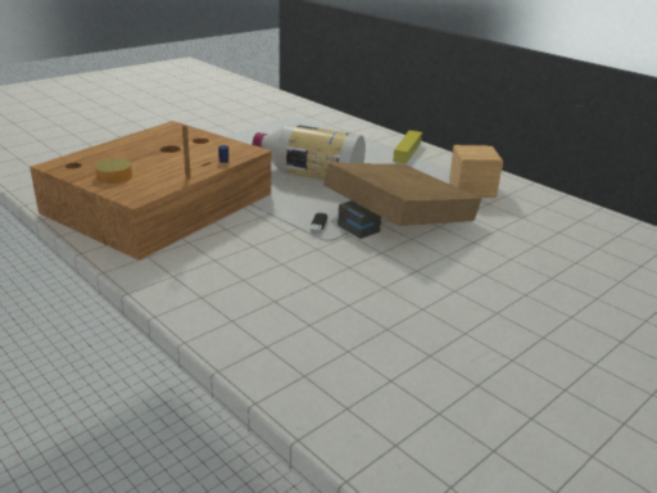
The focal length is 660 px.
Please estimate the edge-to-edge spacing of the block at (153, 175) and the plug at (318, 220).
8.6 centimeters

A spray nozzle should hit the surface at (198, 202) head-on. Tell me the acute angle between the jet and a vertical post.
90 degrees

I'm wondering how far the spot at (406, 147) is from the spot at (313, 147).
17.7 centimeters

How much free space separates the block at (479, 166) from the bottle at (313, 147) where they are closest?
11.8 centimeters

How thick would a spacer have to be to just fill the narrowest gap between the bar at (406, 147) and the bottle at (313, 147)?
7.2 centimeters

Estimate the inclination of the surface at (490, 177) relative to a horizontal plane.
90 degrees

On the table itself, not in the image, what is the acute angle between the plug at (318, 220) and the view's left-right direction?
80 degrees

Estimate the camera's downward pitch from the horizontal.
29 degrees

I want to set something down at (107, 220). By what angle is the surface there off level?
90 degrees

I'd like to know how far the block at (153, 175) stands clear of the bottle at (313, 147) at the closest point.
4.0 centimeters

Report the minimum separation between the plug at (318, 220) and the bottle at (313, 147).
8.3 centimeters

